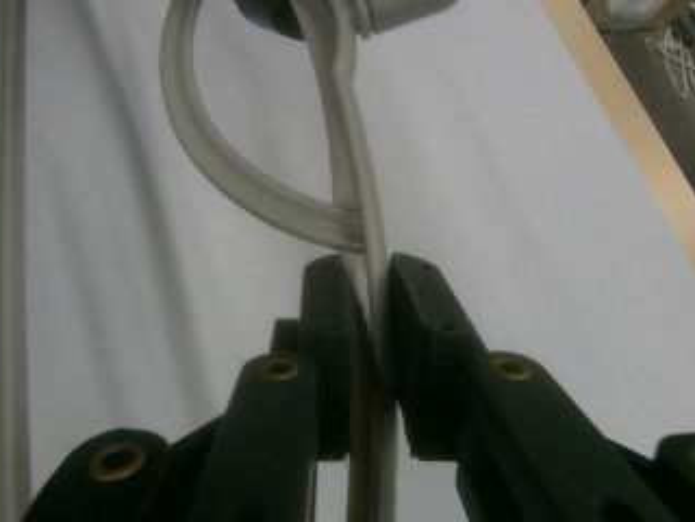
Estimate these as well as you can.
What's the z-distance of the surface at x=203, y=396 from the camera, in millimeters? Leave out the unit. 205
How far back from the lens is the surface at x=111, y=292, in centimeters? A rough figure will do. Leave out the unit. 21
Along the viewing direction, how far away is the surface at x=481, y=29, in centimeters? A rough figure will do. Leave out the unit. 37
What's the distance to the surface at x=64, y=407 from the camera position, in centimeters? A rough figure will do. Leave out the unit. 18
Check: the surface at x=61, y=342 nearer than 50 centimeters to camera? Yes.
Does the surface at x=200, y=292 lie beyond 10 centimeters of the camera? Yes.
